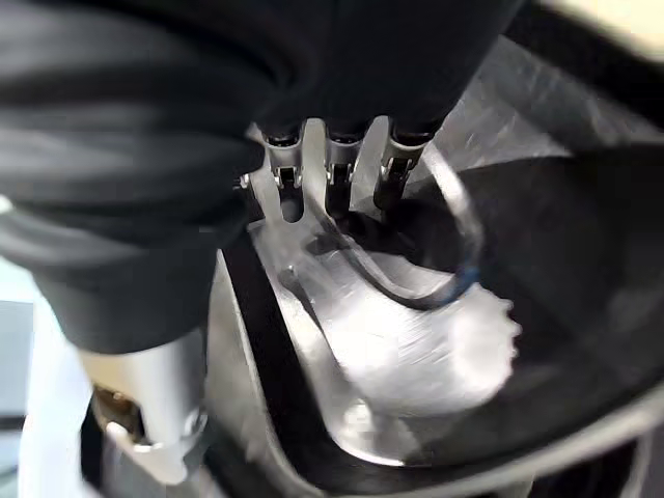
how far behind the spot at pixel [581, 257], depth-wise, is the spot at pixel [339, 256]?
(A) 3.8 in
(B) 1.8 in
(B) 1.8 in

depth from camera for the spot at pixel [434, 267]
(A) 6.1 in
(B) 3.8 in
(A) 6.1 in

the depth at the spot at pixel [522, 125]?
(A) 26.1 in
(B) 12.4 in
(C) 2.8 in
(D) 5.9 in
(D) 5.9 in

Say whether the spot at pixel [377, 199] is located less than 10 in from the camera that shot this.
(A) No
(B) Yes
(B) Yes

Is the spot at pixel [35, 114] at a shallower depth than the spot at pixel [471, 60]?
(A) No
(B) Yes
(B) Yes

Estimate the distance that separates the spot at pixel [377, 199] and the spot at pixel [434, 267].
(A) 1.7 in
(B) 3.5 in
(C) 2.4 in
(A) 1.7 in

